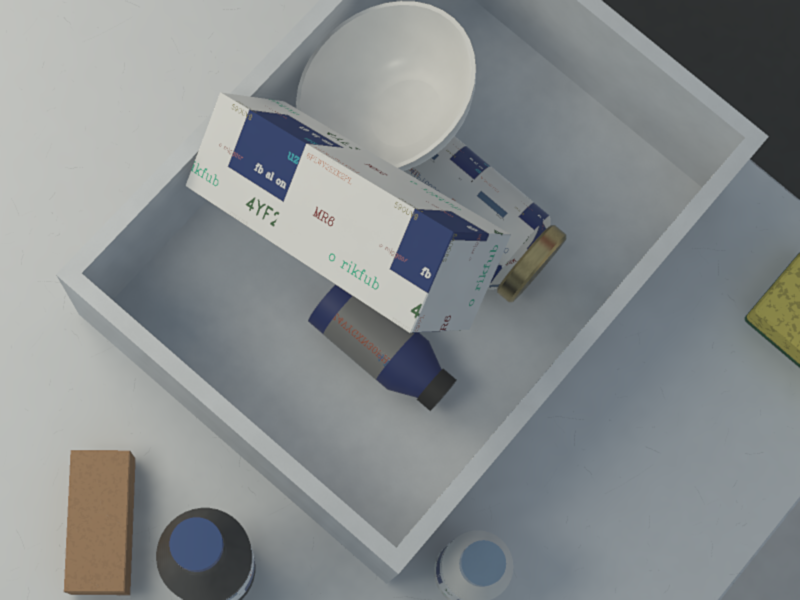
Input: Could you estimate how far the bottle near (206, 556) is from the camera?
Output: 897 mm
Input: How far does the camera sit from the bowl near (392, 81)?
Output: 1144 mm
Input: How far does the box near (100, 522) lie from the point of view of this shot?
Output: 1082 mm
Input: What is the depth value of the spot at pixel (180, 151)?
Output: 1067 mm
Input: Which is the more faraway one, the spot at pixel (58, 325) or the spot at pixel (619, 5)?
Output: the spot at pixel (619, 5)
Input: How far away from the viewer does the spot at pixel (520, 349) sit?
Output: 1173 mm
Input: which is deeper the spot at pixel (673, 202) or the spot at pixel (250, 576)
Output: the spot at pixel (673, 202)
